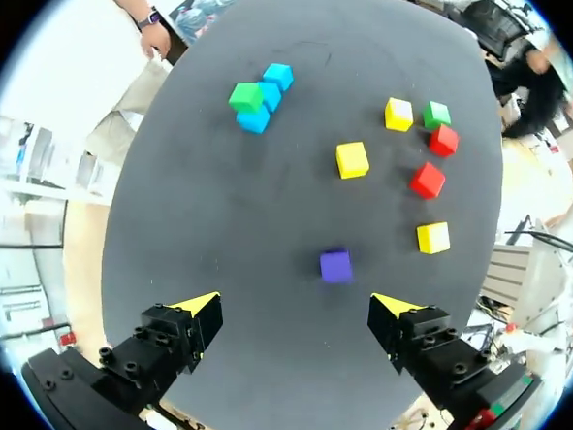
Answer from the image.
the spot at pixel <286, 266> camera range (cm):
23.8
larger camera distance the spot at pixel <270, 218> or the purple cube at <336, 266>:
spot at pixel <270, 218>
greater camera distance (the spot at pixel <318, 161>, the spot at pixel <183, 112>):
spot at pixel <183, 112>
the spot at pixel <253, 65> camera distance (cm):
27.9
